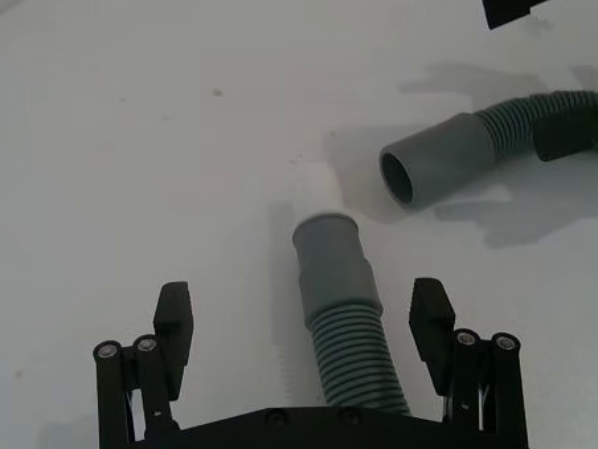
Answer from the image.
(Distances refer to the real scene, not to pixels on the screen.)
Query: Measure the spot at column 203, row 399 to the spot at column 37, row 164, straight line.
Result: About 11.1 centimeters.
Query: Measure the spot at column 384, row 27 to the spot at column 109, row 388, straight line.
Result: About 24.5 centimeters.
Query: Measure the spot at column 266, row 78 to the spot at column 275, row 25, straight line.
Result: About 4.8 centimeters.
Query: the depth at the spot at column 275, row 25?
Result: About 27.6 centimeters.
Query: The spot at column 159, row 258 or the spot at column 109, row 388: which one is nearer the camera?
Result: The spot at column 109, row 388.
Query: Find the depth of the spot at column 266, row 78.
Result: About 24.5 centimeters.
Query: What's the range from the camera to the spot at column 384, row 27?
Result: About 29.1 centimeters.
